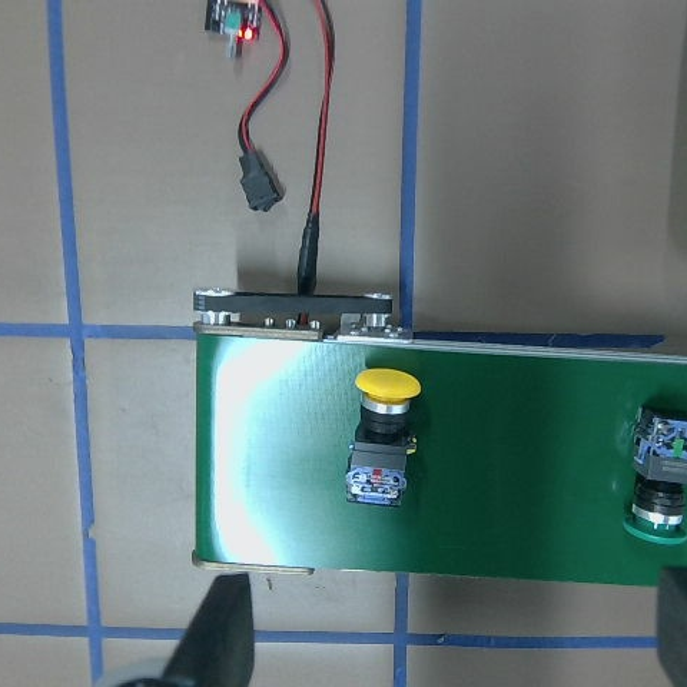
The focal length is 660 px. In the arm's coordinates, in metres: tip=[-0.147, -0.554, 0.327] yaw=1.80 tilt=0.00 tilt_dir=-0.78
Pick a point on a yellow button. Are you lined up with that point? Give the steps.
Yellow button: at (385, 385)
Where the gripper would land: (421, 393)
Error right in the image: about -0.022 m
Error up in the image: about 0.006 m
Image right, in the arm's axes = (cos(yaw), sin(yaw)) = (cos(1.80), sin(1.80)) = (-0.227, 0.974)
Image up, in the arm's axes = (-sin(yaw), cos(yaw)) = (-0.974, -0.227)
Move = error right * image right + error up * image up = -0.022 * (-0.227, 0.974) + 0.006 * (-0.974, -0.227) = (-0.001, -0.023) m
Target = tip + move = (-0.147, -0.554) + (-0.001, -0.023) = (-0.148, -0.577) m
Distance to move = sqrt((-0.001)^2 + (-0.023)^2) = 0.023 m
Lined up (within 0.02 m)? 0.023 >= 0.02, so no
